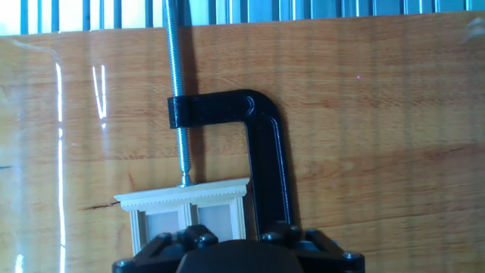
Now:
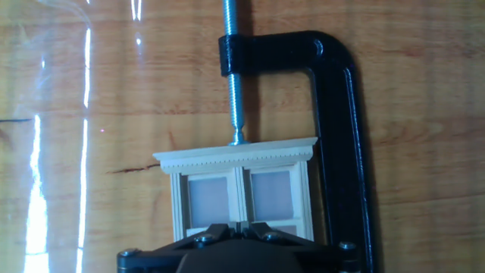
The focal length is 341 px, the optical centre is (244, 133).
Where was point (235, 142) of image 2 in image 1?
[182, 185]
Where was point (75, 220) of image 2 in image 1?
[53, 249]
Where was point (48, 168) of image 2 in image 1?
[28, 207]
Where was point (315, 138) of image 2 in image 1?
[248, 179]
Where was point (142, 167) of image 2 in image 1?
[107, 205]
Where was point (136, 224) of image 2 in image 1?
[104, 251]
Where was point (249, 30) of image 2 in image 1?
[195, 88]
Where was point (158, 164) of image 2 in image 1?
[119, 202]
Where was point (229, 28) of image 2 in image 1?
[175, 90]
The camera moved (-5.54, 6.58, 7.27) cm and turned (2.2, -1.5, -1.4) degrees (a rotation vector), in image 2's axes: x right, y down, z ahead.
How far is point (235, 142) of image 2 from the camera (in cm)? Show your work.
Same point in image 1: (182, 185)
Lens distortion: small
Without the rotation = (182, 185) rotated by (-2.2, 1.5, 1.4) degrees = (189, 197)
Parallax in y = 197 − 142 = 55 px
Pixels from centre = 197 − 133 = 64 px
Depth = (focal length × move down − pixels from centre × move ahead) / parallax = (341 × 6.58 − 64 × 7.27) / 55 = (2243.78 − 465.28) / 55 = 1778.5 / 55 = 32.3 cm
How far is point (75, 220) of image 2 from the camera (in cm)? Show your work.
Same point in image 1: (53, 249)
Lens distortion: small
Without the rotation = (53, 249) rotated by (-2.2, 1.5, 1.4) degrees = (59, 257)
Parallax in y = 257 − 220 = 37 px
Pixels from centre = 257 − 133 = 124 px
Depth = (focal length × move down − pixels from centre × move ahead) / parallax = (341 × 6.58 − 124 × 7.27) / 37 = (2243.78 − 901.48) / 37 = 1342.3 / 37 = 36.3 cm
